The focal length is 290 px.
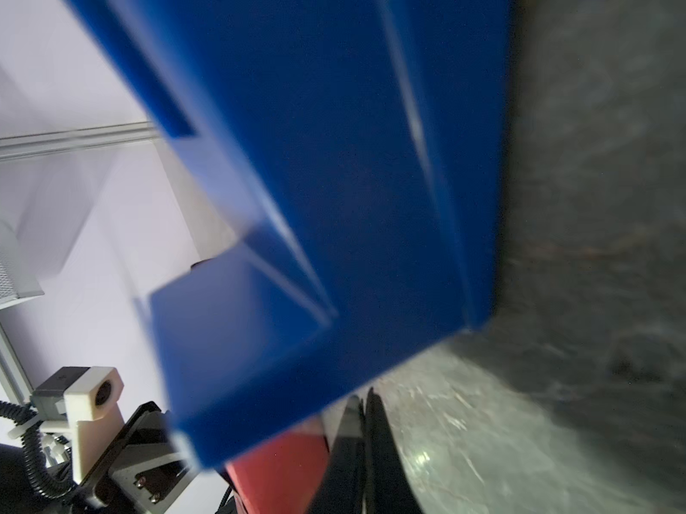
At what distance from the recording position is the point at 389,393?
13.8cm

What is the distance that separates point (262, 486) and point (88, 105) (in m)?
0.721

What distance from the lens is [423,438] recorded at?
0.125 m

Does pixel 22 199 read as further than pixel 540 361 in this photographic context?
Yes

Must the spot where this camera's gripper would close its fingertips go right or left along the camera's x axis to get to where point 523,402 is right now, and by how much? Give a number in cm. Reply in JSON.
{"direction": "right", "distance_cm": 4.2}

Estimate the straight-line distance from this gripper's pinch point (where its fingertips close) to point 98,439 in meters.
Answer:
0.304

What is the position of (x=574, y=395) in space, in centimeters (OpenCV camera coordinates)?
(5.2, 2.9, 6.2)

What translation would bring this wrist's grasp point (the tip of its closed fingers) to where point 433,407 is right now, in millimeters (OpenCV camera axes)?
(29, 7, 15)

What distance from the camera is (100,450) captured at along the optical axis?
28.0cm

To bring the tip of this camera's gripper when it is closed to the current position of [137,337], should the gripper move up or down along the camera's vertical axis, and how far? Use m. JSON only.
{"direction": "down", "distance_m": 0.130}

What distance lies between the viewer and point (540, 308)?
0.202 ft

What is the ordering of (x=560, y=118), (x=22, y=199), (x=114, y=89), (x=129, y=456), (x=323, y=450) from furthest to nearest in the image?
(x=22, y=199) → (x=114, y=89) → (x=129, y=456) → (x=323, y=450) → (x=560, y=118)

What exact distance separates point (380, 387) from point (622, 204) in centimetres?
12.3

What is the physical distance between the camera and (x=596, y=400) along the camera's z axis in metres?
0.058

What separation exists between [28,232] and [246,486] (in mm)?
755

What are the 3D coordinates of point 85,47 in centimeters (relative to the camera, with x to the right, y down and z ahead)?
(-38.8, -29.7, 45.4)

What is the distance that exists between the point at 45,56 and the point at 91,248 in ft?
1.246

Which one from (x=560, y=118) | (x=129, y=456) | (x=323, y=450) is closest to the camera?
(x=560, y=118)

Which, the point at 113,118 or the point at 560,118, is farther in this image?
the point at 113,118

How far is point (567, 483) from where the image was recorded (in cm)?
7.2

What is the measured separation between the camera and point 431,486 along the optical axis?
0.135 meters

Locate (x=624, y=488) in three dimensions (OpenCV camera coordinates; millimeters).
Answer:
(62, 47, 60)

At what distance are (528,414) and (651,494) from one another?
2.4 centimetres

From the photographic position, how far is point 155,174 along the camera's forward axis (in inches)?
29.57

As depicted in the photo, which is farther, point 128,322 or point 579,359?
point 128,322

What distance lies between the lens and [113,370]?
27.4cm

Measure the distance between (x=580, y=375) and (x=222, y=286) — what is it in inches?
3.09
